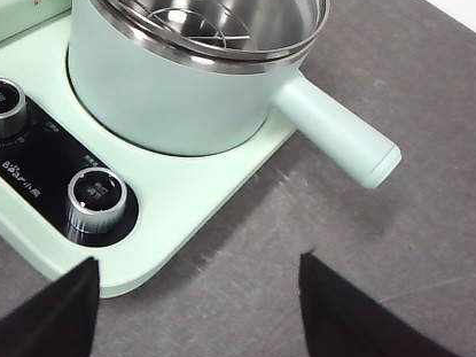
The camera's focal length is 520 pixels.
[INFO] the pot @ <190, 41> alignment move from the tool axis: 5 millimetres left and 27 millimetres up
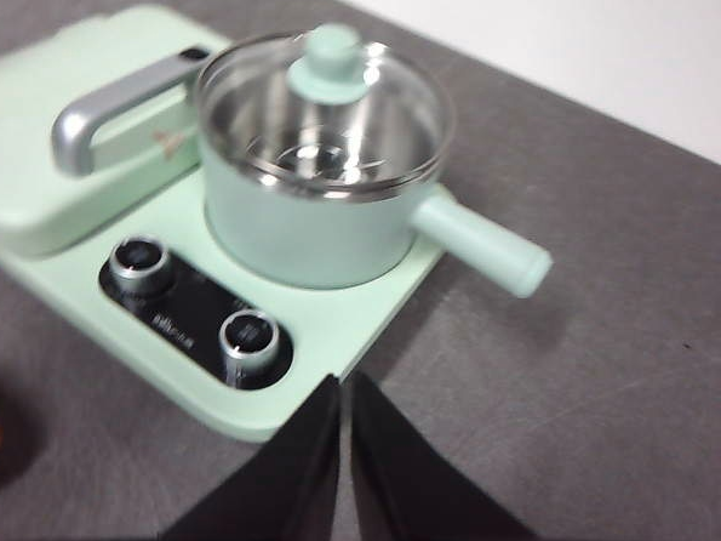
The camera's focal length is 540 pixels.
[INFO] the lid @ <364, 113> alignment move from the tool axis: 14 millimetres right and 30 millimetres up
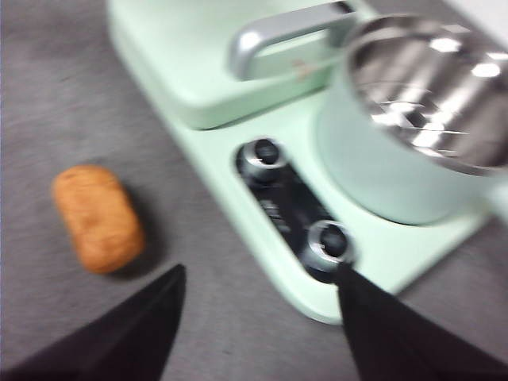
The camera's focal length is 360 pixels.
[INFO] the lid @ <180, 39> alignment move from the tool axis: 69 millimetres left and 81 millimetres up
